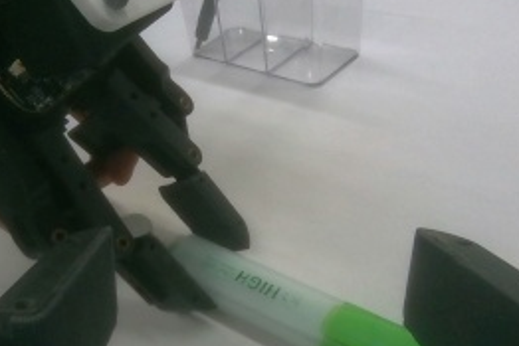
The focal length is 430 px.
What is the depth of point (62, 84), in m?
0.13
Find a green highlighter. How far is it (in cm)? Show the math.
Location: (359, 345)
Endpoints: (292, 345), (321, 290)
Apparent span = sqrt((321 - 292)^2 + (345 - 290)^2) = 62 px
Real span ≈ 2.3 cm
Distance = focal length * real span / apparent span = 430 * 2.3 / 62 = 16.0 cm
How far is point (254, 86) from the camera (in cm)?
31.3
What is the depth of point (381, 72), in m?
0.30
